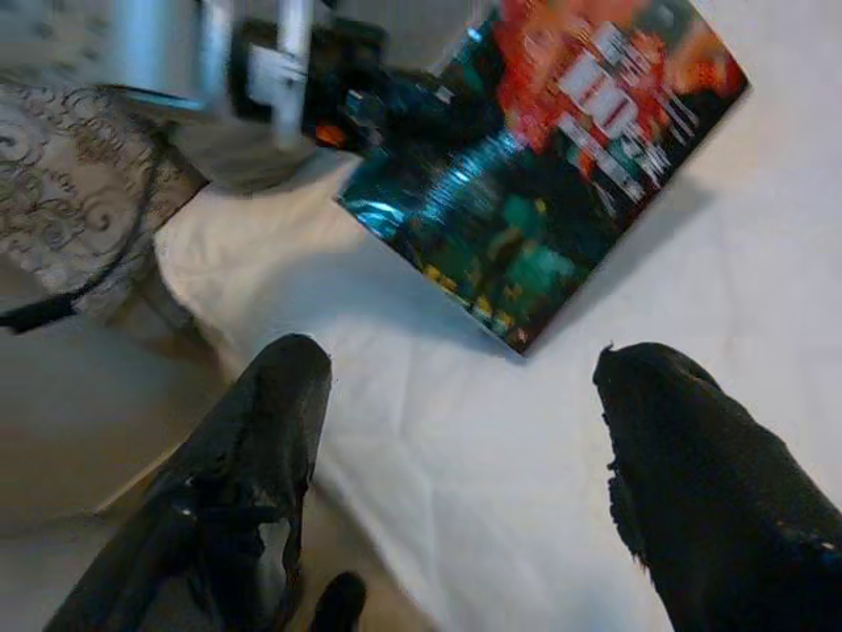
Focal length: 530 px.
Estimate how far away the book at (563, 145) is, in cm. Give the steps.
Real size ≈ 14.1 cm
Opposite edges: (455, 54), (641, 211)
Size in pixels = √((641 - 455)² + (211 - 54)²) = 243 px
Distance from the camera = focal length × real size / size in pixels = 530 × 14.1 / 243 = 30.8 cm
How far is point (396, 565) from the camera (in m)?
0.33
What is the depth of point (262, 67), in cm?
24.2
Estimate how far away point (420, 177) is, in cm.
29.0
